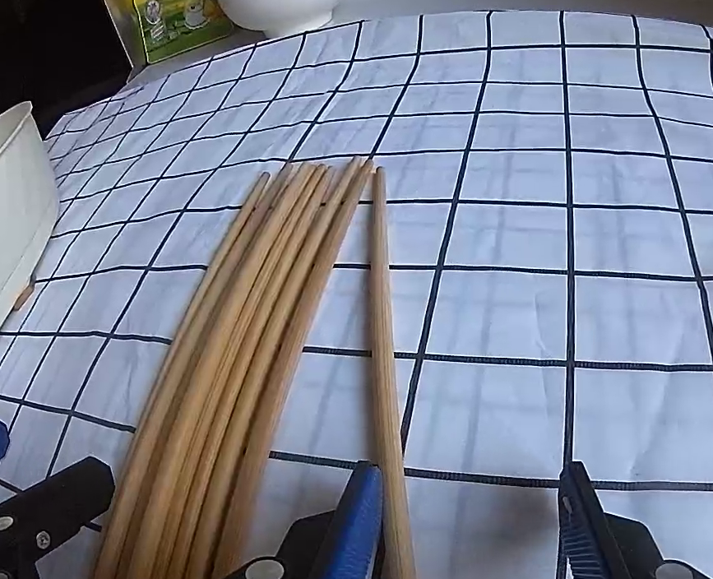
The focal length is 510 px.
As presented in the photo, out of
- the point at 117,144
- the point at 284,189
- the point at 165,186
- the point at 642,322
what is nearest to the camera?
the point at 642,322

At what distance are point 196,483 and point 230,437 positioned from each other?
0.018 m

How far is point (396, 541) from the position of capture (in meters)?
0.118

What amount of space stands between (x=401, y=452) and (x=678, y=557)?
0.082 meters

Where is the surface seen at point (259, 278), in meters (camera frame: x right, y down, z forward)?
(-0.038, -0.005, 0.194)

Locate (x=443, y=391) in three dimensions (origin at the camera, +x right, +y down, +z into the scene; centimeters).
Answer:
(2.6, 3.1, 14.8)

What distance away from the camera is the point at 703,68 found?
0.235 m

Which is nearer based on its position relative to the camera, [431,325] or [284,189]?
[431,325]

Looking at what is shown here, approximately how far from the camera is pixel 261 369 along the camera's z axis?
0.547ft

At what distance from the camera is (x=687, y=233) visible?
0.535 feet

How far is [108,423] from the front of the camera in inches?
6.96

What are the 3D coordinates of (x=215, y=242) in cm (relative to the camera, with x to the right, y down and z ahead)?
(-6.6, -2.3, 23.1)

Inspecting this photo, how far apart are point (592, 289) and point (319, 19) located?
402 millimetres

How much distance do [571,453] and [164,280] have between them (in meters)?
0.185

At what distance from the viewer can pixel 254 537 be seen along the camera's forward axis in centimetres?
13.2

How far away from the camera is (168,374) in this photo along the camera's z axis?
0.577 feet

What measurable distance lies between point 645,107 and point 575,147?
6.3cm

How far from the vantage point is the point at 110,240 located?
0.876ft

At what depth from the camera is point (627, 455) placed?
0.382 ft

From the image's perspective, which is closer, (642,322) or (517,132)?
(642,322)

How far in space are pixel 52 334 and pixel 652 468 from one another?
26.8 centimetres

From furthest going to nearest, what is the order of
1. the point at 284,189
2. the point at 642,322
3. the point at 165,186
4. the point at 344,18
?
the point at 344,18, the point at 165,186, the point at 284,189, the point at 642,322

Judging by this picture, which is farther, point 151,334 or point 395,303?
point 151,334
